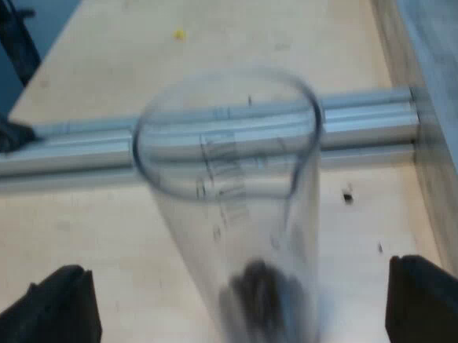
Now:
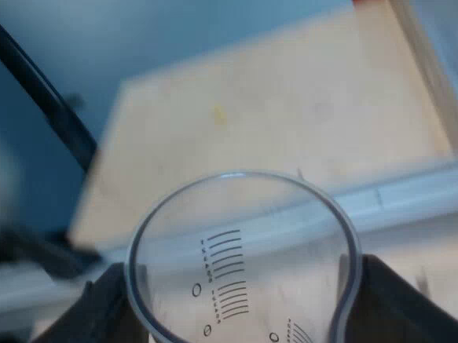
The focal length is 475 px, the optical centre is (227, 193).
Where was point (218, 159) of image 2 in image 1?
[172, 76]
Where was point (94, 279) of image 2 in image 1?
[29, 158]
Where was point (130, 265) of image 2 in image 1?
on the gripper
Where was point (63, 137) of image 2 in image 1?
[6, 45]
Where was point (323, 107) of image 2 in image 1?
[283, 45]
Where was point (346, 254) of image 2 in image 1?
moved
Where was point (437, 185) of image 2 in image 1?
[377, 114]
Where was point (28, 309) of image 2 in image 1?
out of view
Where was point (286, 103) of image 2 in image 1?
[248, 35]
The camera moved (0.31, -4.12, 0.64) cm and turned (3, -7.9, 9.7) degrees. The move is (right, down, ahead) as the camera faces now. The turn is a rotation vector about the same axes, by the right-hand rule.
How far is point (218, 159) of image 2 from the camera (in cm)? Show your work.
Same point in image 1: (172, 76)
Lens distortion: small
Corrected for the turn = (172, 76) rotated by (-3, 7.9, -9.7) degrees = (221, 108)
Parallax in y = 108 − 159 = -51 px
Pixels from centre = 108 − 193 = -85 px
Depth = (focal length × move down − pixels from centre × move ahead) / parallax = (475 × (-4.12) − (-85) × 0.64) / (-51) = (-1957 − (-54.4)) / (-51) = -1902.6 / (-51) = 37.3 cm
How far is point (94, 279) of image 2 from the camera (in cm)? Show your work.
Same point in image 1: (29, 158)
Lens distortion: small
Corrected for the turn = (29, 158) rotated by (-3, 7.9, -9.7) degrees = (101, 211)
Parallax in y = 211 − 279 = -68 px
Pixels from centre = 211 − 193 = 18 px
Depth = (focal length × move down − pixels from centre × move ahead) / parallax = (475 × (-4.12) − 18 × 0.64) / (-68) = (-1957 − 11.52) / (-68) = -1968.52 / (-68) = 28.9 cm
